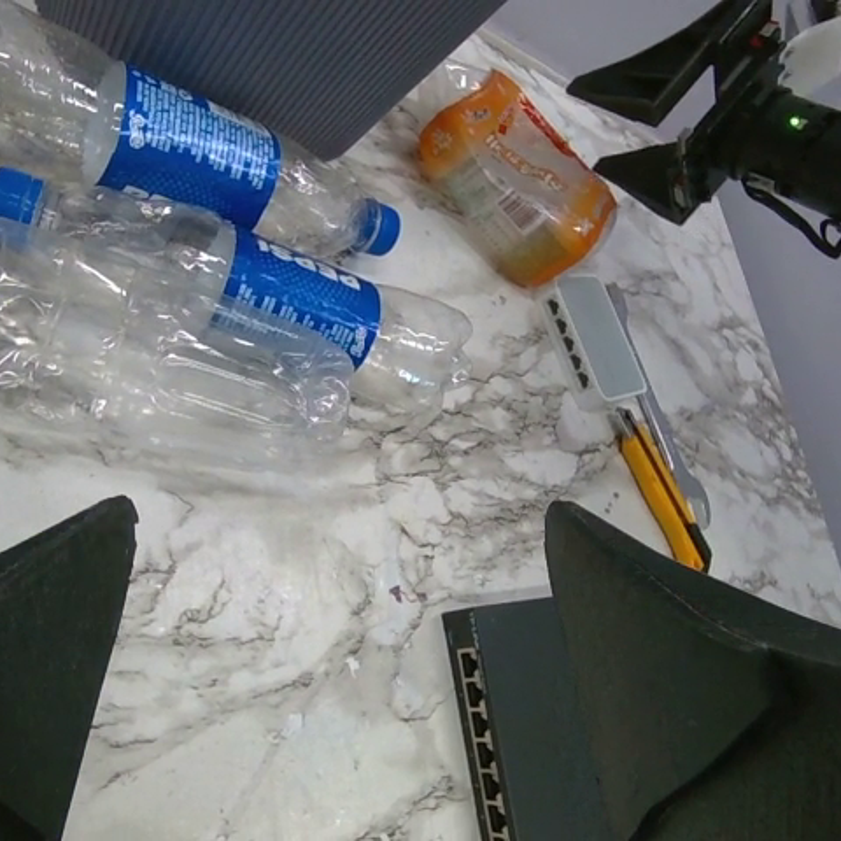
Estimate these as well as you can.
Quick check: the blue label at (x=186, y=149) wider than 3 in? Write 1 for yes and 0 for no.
0

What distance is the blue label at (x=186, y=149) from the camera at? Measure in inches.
12.1

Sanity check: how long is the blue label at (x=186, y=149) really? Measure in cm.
7.3

